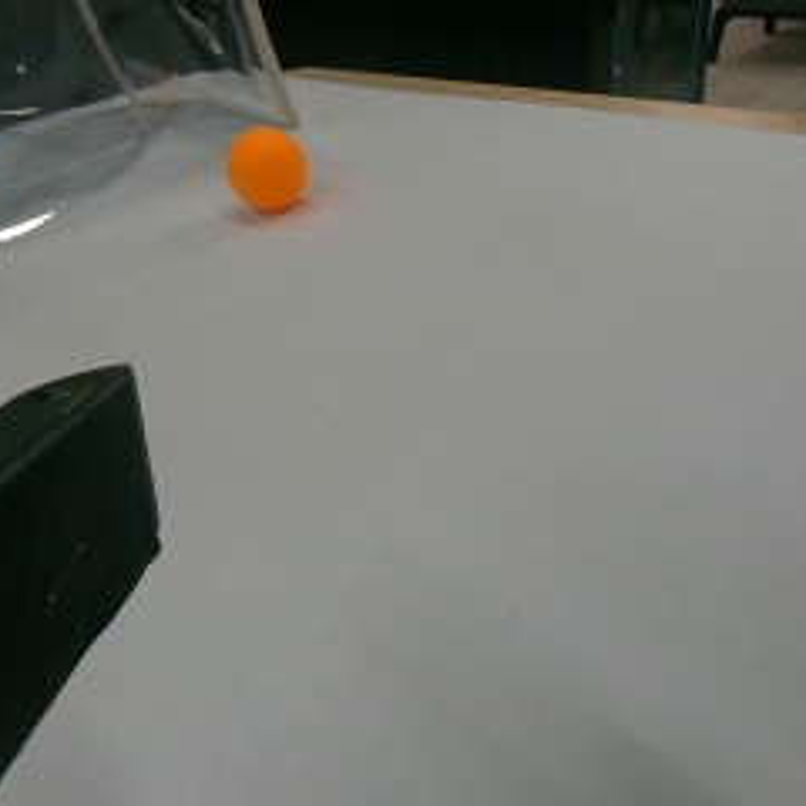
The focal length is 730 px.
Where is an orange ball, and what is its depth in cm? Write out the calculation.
Location: (263, 166)
Edge pixels: (265, 129), (265, 213)
Size in pixels = 213 - 129 = 84 px
Physical size ≈ 4.1 cm
Distance = focal length · physical size / size in pixels = 730 · 4.1 / 84 = 35.6 cm
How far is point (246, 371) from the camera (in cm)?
26.0
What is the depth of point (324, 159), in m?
0.445
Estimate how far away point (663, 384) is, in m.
0.226
